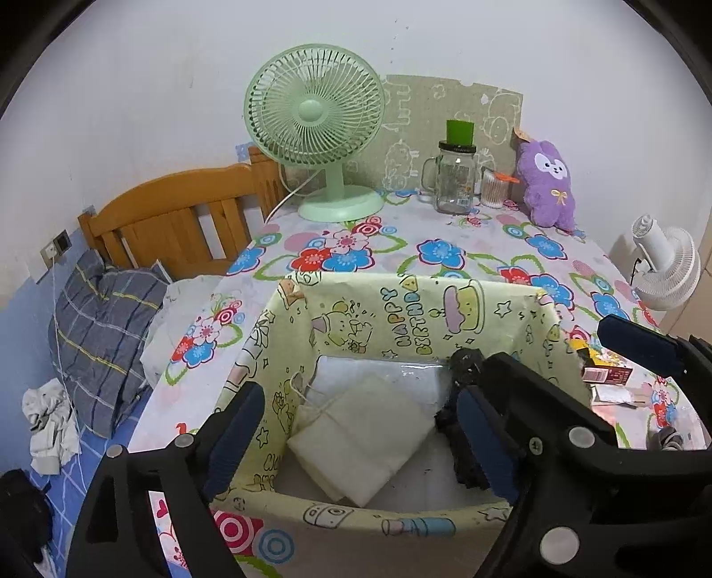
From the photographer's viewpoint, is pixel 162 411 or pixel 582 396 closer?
pixel 582 396

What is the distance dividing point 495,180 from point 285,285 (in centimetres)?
52.0

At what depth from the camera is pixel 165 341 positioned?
0.403 m

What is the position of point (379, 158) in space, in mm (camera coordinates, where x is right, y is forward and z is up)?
(48, 567, 354)

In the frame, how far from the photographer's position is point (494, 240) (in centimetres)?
42.0

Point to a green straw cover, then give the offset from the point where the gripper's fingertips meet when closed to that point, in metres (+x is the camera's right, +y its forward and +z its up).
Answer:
[460, 133], offset (0.185, 0.264, 0.356)

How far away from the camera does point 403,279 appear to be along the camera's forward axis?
185 millimetres

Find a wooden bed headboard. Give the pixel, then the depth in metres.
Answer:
[179, 217], 0.656 metres

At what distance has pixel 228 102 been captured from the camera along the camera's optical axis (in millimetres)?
461

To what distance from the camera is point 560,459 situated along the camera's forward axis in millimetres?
41

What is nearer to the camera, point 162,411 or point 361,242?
point 162,411

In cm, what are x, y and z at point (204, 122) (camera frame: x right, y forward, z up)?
(-39.4, 49.2, 48.2)

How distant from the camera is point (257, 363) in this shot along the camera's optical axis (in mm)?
151

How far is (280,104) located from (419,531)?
470mm

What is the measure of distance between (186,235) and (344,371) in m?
0.749

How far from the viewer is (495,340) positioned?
199 millimetres

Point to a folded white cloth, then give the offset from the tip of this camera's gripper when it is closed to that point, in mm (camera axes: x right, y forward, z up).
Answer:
[369, 439], offset (7, 41, -52)

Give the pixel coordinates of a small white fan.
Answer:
(662, 271)

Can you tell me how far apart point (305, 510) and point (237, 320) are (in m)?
0.264

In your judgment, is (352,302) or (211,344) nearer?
(352,302)

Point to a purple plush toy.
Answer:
(548, 183)

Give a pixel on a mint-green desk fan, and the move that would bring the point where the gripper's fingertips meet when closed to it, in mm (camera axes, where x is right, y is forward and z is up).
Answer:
[321, 133], offset (-56, 214, 299)

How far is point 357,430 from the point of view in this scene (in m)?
0.176
